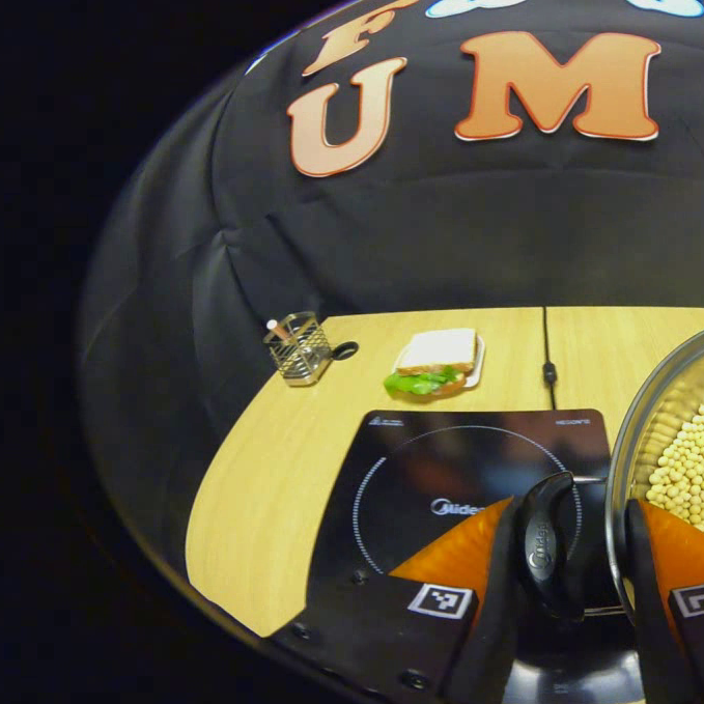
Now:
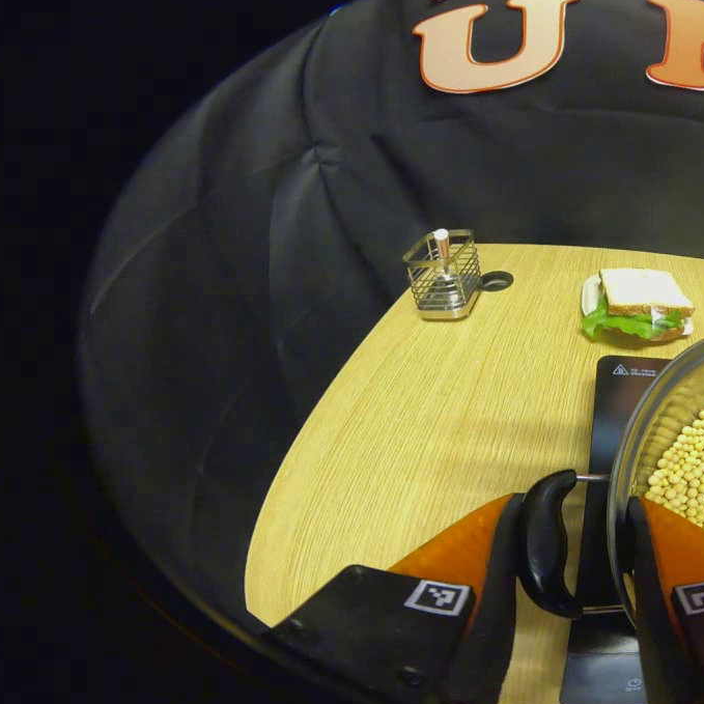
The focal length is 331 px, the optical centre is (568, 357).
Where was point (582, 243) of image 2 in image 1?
[427, 306]
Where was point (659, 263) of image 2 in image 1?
[484, 318]
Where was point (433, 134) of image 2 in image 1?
[307, 217]
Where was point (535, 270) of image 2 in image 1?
[379, 337]
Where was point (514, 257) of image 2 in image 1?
[367, 327]
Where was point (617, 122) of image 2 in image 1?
[437, 189]
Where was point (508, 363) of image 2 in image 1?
[332, 417]
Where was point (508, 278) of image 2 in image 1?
[355, 346]
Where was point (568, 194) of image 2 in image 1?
[412, 261]
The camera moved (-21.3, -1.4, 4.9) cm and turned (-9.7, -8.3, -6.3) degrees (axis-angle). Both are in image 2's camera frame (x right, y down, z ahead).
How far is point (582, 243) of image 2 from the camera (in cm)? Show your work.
Same point in image 1: (427, 306)
Lens distortion: too large to triangulate
Estimated depth ≈ 65.5 cm
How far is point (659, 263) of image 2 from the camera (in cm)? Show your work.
Same point in image 1: (484, 318)
Lens distortion: too large to triangulate
Estimated depth ≈ 59.3 cm
